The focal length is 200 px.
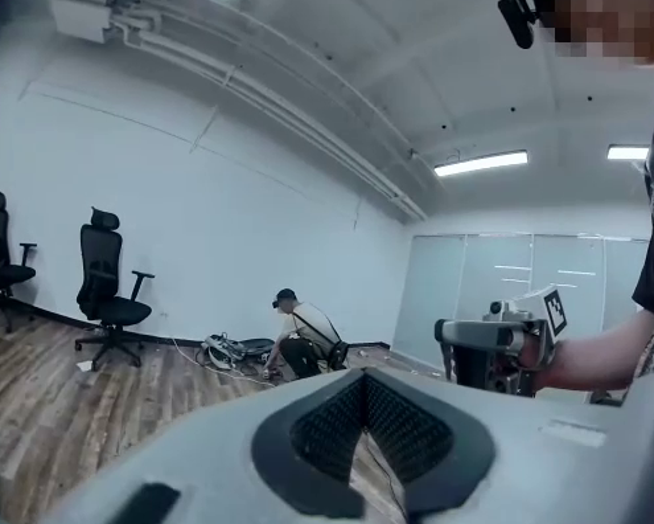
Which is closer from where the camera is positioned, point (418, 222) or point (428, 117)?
point (428, 117)

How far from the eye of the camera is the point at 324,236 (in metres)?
2.962

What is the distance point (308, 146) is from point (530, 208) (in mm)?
3542

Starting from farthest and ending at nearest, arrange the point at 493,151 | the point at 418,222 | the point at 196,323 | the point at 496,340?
the point at 418,222 → the point at 493,151 → the point at 196,323 → the point at 496,340

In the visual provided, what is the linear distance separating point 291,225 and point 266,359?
1.686m

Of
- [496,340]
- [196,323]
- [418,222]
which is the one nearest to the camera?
[496,340]

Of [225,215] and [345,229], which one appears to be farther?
[345,229]

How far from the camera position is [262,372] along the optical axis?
188.2 cm

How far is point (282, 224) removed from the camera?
2592 millimetres

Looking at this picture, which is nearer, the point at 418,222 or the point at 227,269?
the point at 227,269

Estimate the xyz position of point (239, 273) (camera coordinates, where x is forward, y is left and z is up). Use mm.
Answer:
(2290, 1019, -124)

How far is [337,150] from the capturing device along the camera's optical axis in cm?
242.0

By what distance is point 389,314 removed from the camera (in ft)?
12.493

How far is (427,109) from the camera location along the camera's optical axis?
7.314 ft

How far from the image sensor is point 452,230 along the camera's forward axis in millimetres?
3148

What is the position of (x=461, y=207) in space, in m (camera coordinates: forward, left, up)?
(3.069, -2.405, 1.036)

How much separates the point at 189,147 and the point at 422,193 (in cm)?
398.2

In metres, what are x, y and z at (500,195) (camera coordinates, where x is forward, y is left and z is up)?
(2.518, -2.833, 1.175)

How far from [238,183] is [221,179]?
0.203 m

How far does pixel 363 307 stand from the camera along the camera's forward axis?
3.406m

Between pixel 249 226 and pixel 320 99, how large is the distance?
6.330ft

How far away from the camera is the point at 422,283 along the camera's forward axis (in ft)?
11.265

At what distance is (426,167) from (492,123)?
4.370ft
